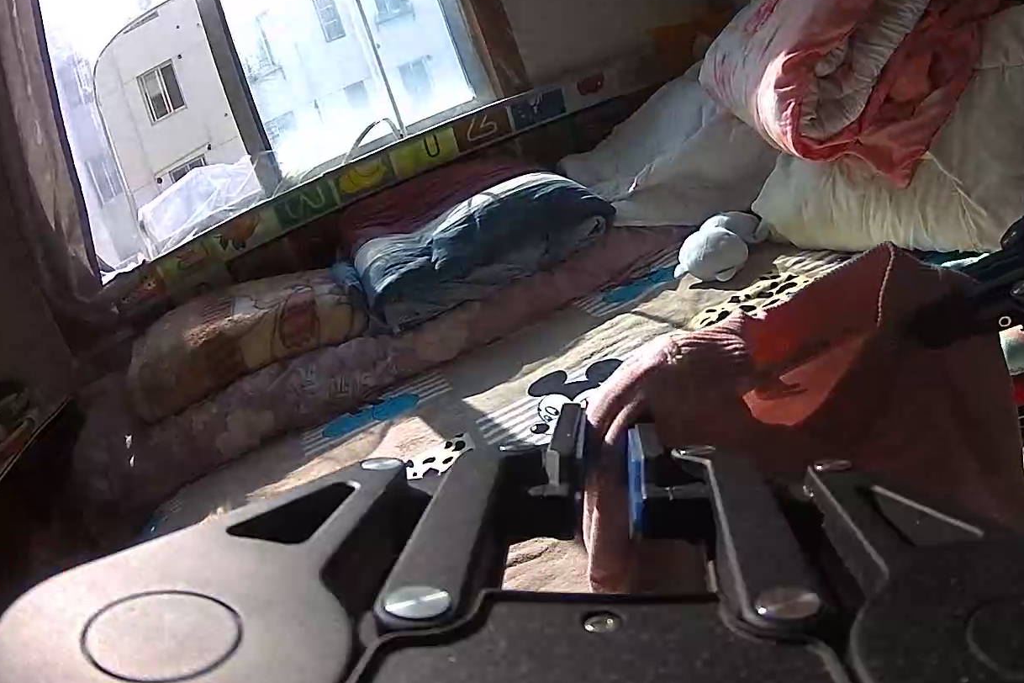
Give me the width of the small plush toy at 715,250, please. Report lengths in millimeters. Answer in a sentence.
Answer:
The estimated width of the small plush toy at 715,250 is 110mm.
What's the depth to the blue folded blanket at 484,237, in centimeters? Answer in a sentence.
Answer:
The range from the camera to the blue folded blanket at 484,237 is 129.2cm.
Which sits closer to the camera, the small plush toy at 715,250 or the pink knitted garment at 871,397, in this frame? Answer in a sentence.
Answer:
Between the small plush toy at 715,250 and the pink knitted garment at 871,397, the one closer to the camera is the pink knitted garment.
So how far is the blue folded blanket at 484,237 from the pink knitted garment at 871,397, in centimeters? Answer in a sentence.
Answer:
The 3D distance between the blue folded blanket at 484,237 and the pink knitted garment at 871,397 comes to 116.3cm.
